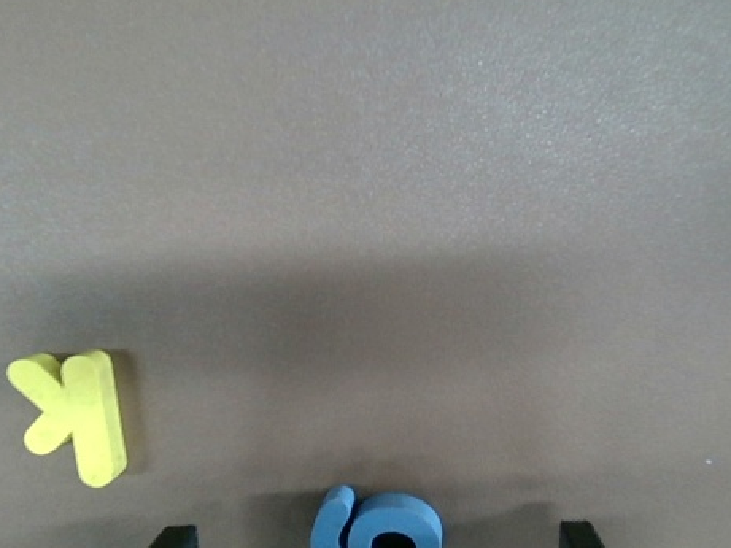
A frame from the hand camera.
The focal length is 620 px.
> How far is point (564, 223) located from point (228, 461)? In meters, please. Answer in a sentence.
It comes to 0.103 m.
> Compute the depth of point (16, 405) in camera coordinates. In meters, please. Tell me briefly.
About 0.161 m from the camera.
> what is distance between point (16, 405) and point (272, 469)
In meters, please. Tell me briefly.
Around 0.067 m.
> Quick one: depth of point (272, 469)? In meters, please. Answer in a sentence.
I'd estimate 0.156 m.
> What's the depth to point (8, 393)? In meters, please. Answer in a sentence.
Its depth is about 0.161 m.
